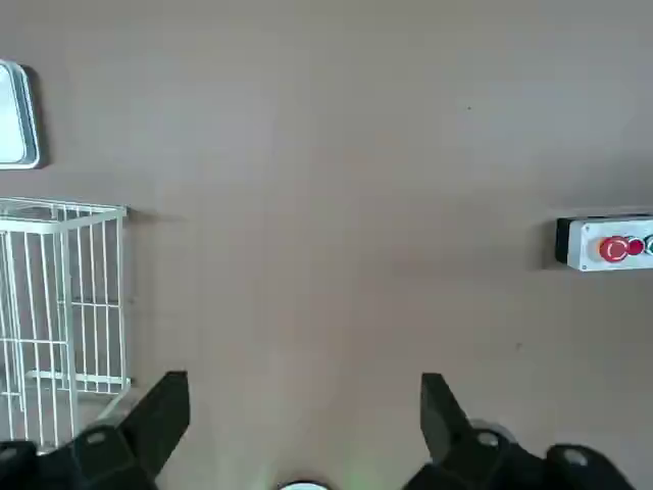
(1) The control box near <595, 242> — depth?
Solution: 56.2 cm
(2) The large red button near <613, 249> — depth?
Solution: 55.3 cm
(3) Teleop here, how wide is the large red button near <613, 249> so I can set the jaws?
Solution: 3.8 cm
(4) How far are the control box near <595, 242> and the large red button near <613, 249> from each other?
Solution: 2.4 cm
